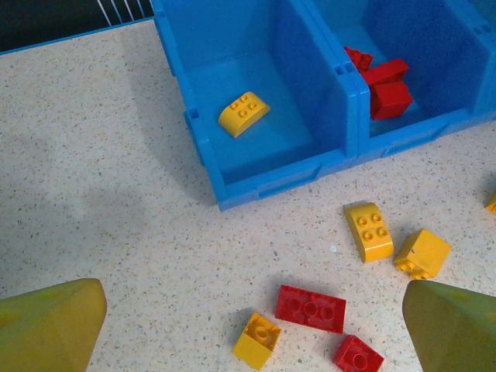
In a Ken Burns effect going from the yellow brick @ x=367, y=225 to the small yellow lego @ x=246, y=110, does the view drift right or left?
Left.
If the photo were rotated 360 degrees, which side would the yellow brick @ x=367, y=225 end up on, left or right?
Right.
